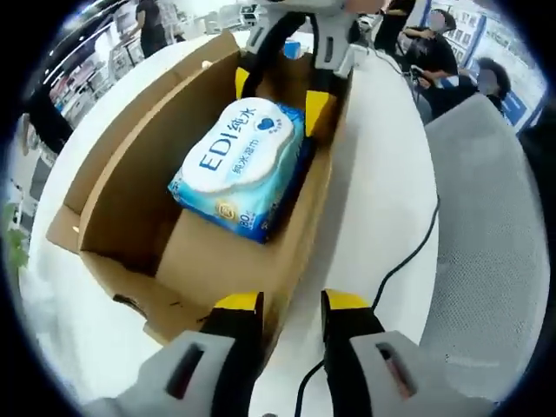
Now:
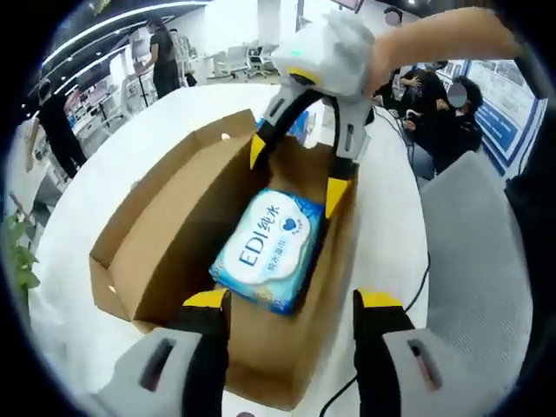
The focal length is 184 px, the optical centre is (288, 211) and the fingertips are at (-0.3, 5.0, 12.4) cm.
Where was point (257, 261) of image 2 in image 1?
[221, 164]
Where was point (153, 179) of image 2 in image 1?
[129, 115]
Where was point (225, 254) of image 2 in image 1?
[185, 163]
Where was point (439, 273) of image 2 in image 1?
[449, 216]
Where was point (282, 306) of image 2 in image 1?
[252, 224]
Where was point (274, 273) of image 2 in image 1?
[241, 176]
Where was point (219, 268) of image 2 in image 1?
[178, 182]
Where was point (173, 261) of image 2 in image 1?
[132, 183]
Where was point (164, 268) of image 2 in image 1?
[120, 191]
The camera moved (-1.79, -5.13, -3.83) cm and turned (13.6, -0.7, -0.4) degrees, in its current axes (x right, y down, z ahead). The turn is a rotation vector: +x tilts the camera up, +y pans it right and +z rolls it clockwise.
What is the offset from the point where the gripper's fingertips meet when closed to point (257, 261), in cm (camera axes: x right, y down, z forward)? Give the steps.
Same point in image 1: (221, 164)
Lens distortion: too large to triangulate
Depth ≈ 16.9 cm
Right of the camera ≈ -2.9 cm
Down from the camera ≈ 4.8 cm
From the fingertips = (right, down, depth) − fingertips = (-2.9, 4.8, 16.9) − (-0.3, 5.0, 12.4) = (-2.6, -0.2, 4.5) cm
Would the fingertips close on that exact spot? no
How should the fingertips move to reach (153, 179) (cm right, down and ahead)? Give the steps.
Same point in image 1: (129, 115)
Lens distortion: too large to triangulate
Depth ≈ 23.6 cm
Right of the camera ≈ -22.0 cm
Down from the camera ≈ -5.2 cm
From the fingertips = (right, down, depth) − fingertips = (-22.0, -5.2, 23.6) − (-0.3, 5.0, 12.4) = (-21.7, -10.2, 11.2) cm
Would the fingertips close on that exact spot? no
